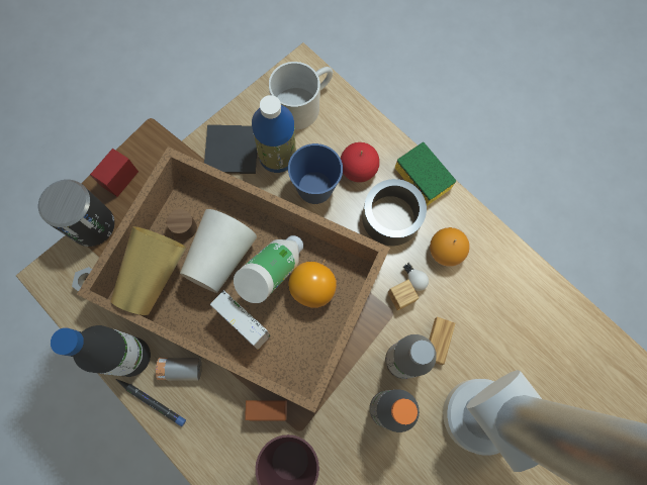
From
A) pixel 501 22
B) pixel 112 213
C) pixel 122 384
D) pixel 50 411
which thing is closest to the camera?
pixel 122 384

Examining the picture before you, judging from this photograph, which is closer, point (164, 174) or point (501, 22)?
point (164, 174)

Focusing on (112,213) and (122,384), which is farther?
(112,213)

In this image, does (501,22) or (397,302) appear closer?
(397,302)

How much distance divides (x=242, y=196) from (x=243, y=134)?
0.130 meters

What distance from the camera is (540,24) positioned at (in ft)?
5.993

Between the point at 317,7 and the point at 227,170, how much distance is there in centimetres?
115.7

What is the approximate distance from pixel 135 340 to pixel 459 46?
148.2 centimetres

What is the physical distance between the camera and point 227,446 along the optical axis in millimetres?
791

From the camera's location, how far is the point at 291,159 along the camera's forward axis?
83.6 centimetres

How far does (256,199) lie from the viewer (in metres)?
0.837

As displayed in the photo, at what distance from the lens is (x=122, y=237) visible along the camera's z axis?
801mm

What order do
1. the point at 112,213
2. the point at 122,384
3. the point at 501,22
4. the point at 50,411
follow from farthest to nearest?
the point at 501,22 → the point at 50,411 → the point at 112,213 → the point at 122,384

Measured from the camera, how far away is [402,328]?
0.844 meters

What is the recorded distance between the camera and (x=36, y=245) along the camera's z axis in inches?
62.10

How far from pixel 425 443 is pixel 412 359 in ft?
0.626

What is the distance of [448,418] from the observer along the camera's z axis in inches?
30.58

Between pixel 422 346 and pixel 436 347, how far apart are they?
0.469 feet

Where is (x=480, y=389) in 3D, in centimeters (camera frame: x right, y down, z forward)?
(23.0, 21.6, 78.6)

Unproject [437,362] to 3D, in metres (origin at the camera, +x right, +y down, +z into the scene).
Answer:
(0.173, 0.182, 0.815)

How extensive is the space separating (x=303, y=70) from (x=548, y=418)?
0.659 metres

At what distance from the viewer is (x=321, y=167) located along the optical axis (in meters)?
0.895

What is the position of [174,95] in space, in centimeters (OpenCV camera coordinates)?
(-47.9, -47.3, 172.4)
